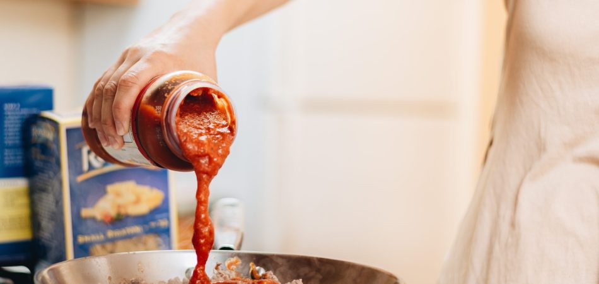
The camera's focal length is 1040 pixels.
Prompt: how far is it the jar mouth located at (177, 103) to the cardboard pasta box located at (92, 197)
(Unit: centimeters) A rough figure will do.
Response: 33 cm

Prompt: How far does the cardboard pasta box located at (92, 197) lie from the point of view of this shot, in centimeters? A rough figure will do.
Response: 122 cm

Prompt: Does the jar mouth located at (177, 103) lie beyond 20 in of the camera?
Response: yes

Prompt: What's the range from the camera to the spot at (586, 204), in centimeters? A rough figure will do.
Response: 106 cm

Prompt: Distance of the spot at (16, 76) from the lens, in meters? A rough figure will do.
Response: 1.68 m

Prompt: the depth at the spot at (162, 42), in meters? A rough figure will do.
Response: 1.05 m

